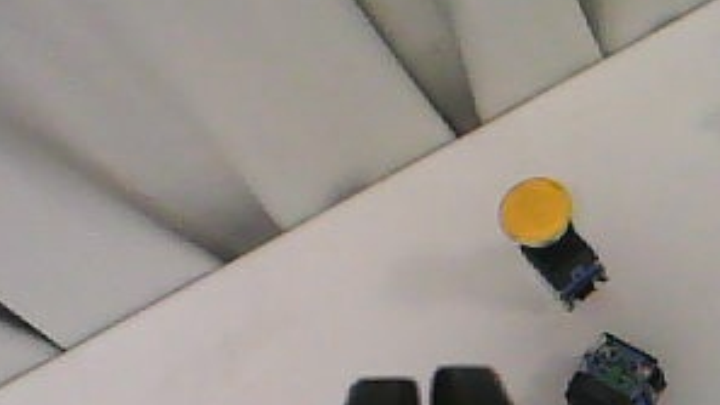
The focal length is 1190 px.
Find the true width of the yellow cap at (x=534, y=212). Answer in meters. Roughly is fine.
0.04 meters
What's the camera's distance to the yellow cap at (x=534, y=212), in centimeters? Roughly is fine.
60 centimeters
